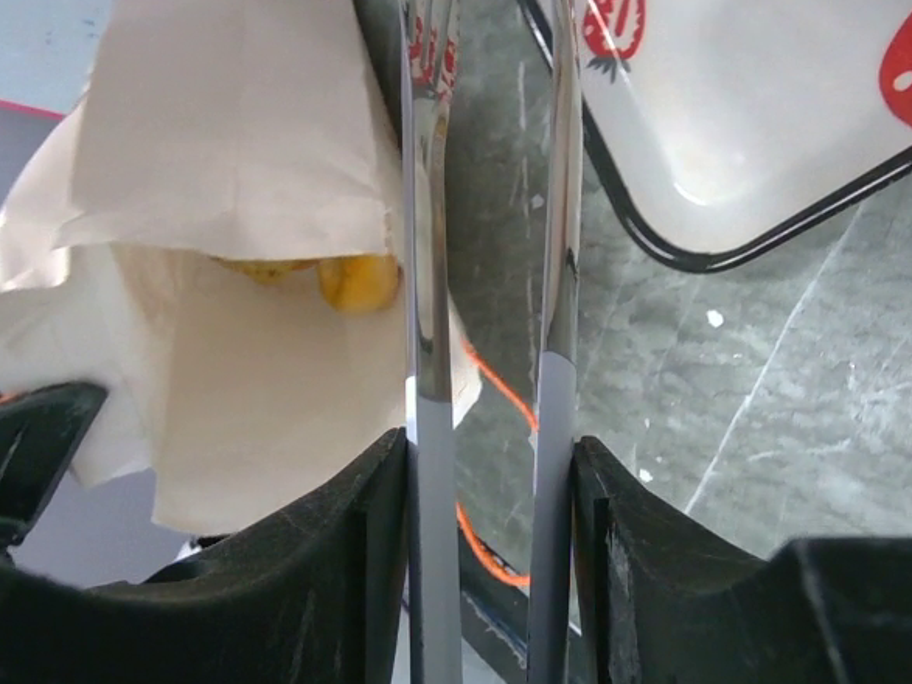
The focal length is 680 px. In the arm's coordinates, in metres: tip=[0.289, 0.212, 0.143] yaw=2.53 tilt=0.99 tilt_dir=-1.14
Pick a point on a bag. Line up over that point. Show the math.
Bag: pixel (219, 154)
Spot straight below the gripper: (833, 312)
Offset right in the image ≈ -0.184 m
Offset up in the image ≈ 0.043 m
Image right, in the arm's axes = (cos(yaw), sin(yaw)) = (cos(2.53), sin(2.53)) = (-0.819, 0.574)
Image up, in the arm's axes = (-sin(yaw), cos(yaw)) = (-0.574, -0.819)
Move = offset right × image right + offset up × image up = -0.184 × (-0.819, 0.574) + 0.043 × (-0.574, -0.819) = (0.126, -0.141) m
New position = tip + move = (0.289, 0.212) + (0.126, -0.141) = (0.415, 0.071) m
Length of the move = √(0.126² + (-0.141)²) = 0.189 m
Already lined up (within 0.02 m)? 0.189 ≥ 0.02, so no
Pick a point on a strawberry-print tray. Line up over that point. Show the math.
Strawberry-print tray: pixel (777, 100)
Spot straight below the gripper: (833, 312)
Offset right in the image ≈ -0.030 m
Offset up in the image ≈ 0.065 m
Image right, in the arm's axes = (cos(yaw), sin(yaw)) = (cos(2.53), sin(2.53)) = (-0.819, 0.574)
Image up, in the arm's axes = (-sin(yaw), cos(yaw)) = (-0.574, -0.819)
Move = offset right × image right + offset up × image up = -0.030 × (-0.819, 0.574) + 0.065 × (-0.574, -0.819) = (-0.013, -0.070) m
New position = tip + move = (0.289, 0.212) + (-0.013, -0.070) = (0.276, 0.142) m
Length of the move = √((-0.013)² + (-0.070)²) = 0.071 m
Already lined up (within 0.02 m)? 0.071 ≥ 0.02, so no
